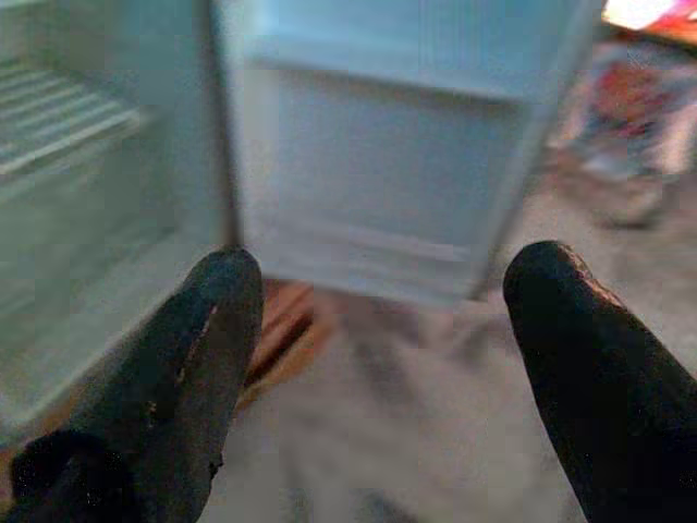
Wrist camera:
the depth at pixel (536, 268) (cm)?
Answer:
9.4
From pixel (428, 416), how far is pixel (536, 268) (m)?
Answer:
0.842
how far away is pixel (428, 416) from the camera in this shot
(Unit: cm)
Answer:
86.7
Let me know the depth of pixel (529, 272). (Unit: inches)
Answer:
3.7
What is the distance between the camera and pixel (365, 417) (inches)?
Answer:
33.8
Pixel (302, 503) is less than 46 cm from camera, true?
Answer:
no
